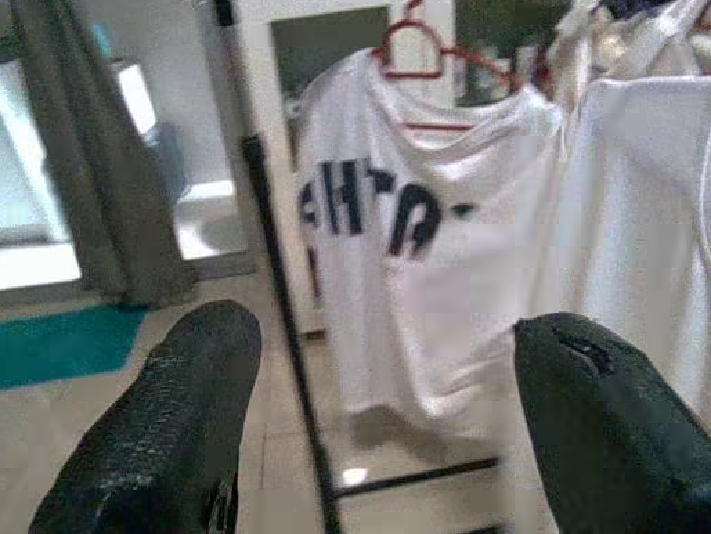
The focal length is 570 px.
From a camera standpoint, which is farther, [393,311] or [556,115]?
[393,311]

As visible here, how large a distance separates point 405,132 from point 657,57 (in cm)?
29.6

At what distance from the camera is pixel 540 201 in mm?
595

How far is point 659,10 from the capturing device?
653 millimetres

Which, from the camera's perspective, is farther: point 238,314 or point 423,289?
point 423,289

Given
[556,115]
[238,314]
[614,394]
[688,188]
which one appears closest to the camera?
[614,394]

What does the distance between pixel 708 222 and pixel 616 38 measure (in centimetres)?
38.7

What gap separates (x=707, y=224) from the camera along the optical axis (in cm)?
39.5

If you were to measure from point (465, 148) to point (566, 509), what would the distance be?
57.9 centimetres

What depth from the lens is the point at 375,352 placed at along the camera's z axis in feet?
2.774

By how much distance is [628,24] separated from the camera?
2.198 ft

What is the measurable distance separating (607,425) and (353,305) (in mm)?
750

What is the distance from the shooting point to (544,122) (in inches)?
22.49

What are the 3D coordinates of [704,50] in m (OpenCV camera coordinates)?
(0.420, -0.260, 0.697)

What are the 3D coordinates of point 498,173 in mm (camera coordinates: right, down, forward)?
(154, -100, 618)

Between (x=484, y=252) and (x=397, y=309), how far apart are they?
6.33 inches

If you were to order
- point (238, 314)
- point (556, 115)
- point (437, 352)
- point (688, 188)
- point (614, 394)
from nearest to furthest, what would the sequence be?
point (614, 394), point (238, 314), point (688, 188), point (556, 115), point (437, 352)

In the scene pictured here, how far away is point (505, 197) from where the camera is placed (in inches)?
24.52

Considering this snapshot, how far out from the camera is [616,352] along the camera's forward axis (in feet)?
0.257

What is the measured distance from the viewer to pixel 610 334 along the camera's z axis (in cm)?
8.6

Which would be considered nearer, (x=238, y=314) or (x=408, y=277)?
(x=238, y=314)

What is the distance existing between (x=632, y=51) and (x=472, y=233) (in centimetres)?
27.9

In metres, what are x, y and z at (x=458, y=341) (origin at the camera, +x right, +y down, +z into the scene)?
(0.135, 0.099, 0.745)
